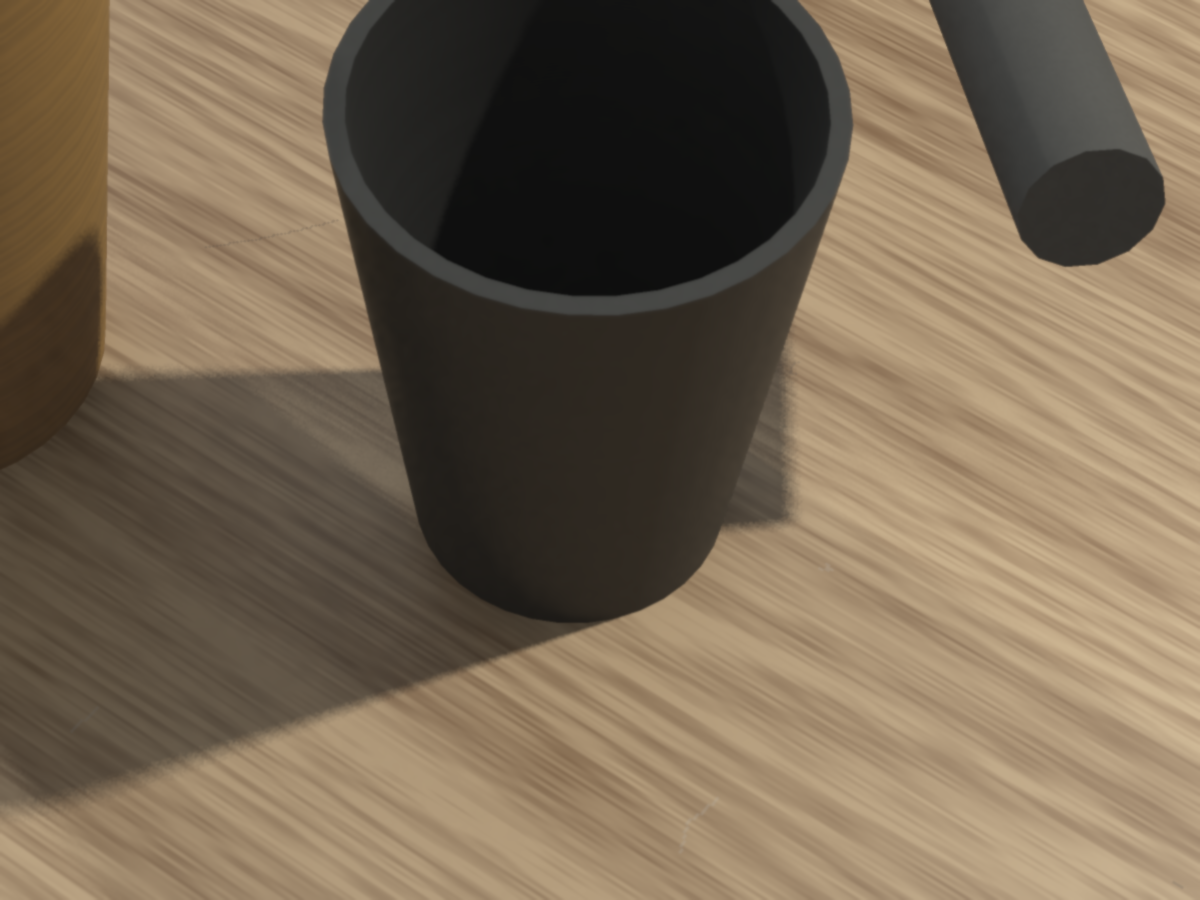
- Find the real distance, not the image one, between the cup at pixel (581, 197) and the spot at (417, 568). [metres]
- Best guess: 0.064 metres.
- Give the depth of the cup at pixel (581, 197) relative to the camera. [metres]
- Around 0.440 metres.
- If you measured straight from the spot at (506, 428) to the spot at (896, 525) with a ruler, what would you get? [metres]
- I get 0.089 metres.
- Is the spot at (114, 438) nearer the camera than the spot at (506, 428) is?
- no
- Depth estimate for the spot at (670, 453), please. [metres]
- 0.402 metres.
